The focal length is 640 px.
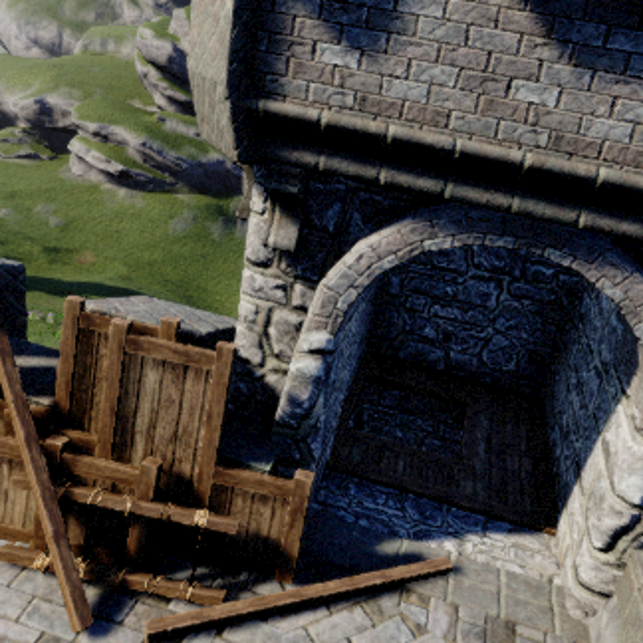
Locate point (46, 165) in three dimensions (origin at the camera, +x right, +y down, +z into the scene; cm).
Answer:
(-2501, -1437, 5793)

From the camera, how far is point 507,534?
7.50 m

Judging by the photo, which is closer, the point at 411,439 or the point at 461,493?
the point at 461,493

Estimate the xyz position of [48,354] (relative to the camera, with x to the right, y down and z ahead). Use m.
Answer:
(-3.11, 0.35, 7.43)

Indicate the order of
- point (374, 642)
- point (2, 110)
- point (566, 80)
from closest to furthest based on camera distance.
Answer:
point (566, 80)
point (374, 642)
point (2, 110)

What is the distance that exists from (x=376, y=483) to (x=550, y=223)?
418 centimetres

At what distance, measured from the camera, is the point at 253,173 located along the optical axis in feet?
20.3

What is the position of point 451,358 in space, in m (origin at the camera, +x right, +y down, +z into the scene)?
(2.14, 0.57, 10.42)

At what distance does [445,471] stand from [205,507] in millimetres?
3365

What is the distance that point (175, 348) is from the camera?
19.5 ft

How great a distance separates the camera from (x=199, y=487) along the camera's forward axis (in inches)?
246

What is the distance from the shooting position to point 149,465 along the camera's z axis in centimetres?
604

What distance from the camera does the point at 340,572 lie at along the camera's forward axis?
6647 millimetres

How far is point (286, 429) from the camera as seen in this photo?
21.3 ft

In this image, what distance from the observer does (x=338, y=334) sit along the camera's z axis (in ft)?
19.9

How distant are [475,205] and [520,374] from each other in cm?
584

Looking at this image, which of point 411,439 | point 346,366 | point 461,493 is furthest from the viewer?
point 411,439

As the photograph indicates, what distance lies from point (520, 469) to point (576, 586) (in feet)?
7.36

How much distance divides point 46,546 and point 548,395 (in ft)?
23.4

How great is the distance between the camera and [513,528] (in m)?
7.60

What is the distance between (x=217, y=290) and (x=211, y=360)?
42701mm

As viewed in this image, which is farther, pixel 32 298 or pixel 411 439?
pixel 32 298

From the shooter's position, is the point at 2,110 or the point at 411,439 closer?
the point at 411,439
